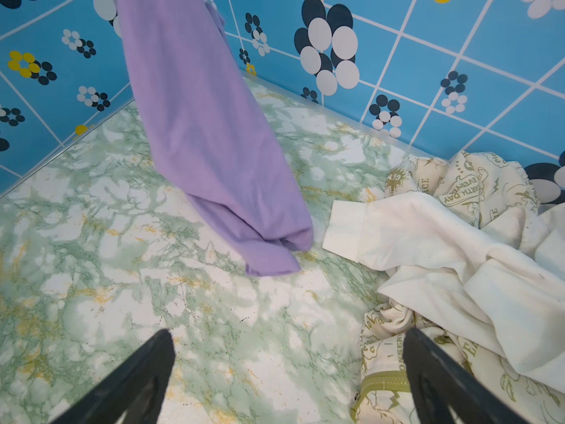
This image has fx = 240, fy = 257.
[request] Which is farther out, the spot at (468, 297) or the spot at (114, 300)? Reply in plain English.
[reply] The spot at (114, 300) is deeper.
[request] Depth-wise, the spot at (118, 245) or the spot at (274, 395): which comes first? Reply in plain English.
[reply] I'd say the spot at (274, 395).
[request] Which of the spot at (292, 52) or the spot at (36, 329) is the shorter distance from the camera? Reply in plain English.
[reply] The spot at (36, 329) is in front.
[request] I'm wondering how far the spot at (292, 52) is from the spot at (468, 297). In millimetres, please. Reply in plain English.
[reply] ~543 mm
